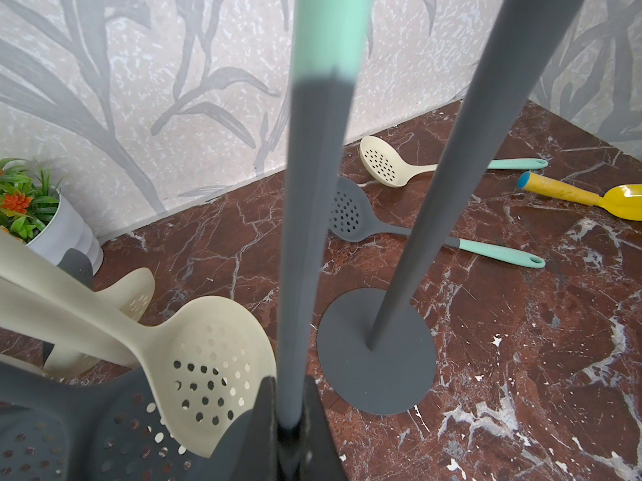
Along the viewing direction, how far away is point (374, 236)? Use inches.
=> 17.0 in
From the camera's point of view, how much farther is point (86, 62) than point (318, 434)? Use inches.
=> 9.4 in
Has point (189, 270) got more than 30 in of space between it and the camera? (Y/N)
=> N
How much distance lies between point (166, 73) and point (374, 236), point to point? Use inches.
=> 14.7 in
